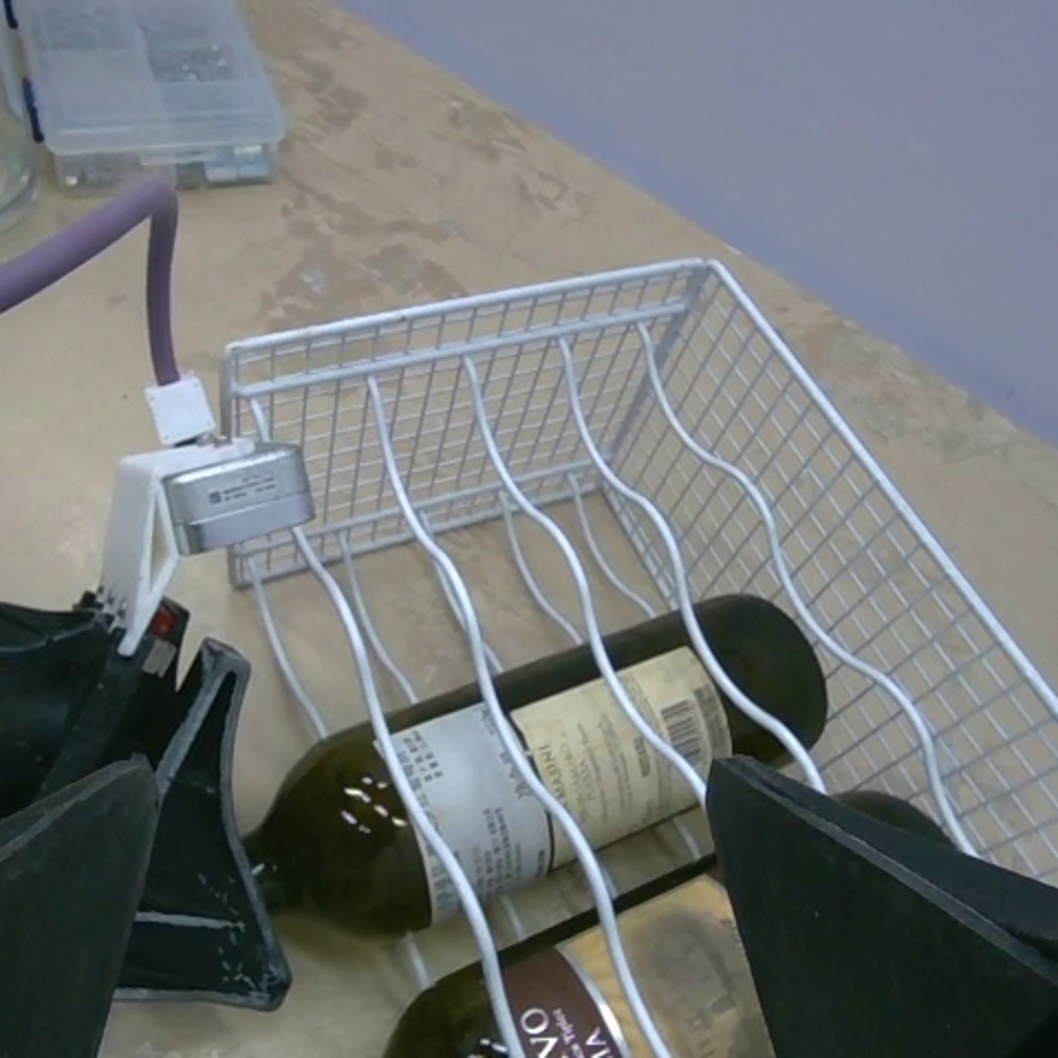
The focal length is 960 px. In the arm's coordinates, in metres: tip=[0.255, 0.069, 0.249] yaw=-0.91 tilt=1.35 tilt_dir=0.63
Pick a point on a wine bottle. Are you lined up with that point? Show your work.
Wine bottle: at (342, 858)
Going straight down, the gripper lands at: (322, 1027)
Gap right in the picture: about 0.000 m
Gap up in the picture: about 0.039 m
Picture right, in the arm's axes = (cos(yaw), sin(yaw)) = (cos(-0.91), sin(-0.91)) = (0.614, -0.790)
Picture up, in the arm's axes = (-sin(yaw), cos(yaw)) = (0.790, 0.614)
Move = gap right * picture right + gap up * picture up = 0.000 * (0.614, -0.790) + 0.039 * (0.790, 0.614) = (0.031, 0.024) m
Goal = tip + move = (0.255, 0.069) + (0.031, 0.024) = (0.286, 0.093) m
Length of the move = sqrt(0.031^2 + 0.024^2) = 0.039 m
Lined up (within 0.02 m)? 0.039 >= 0.02, so no
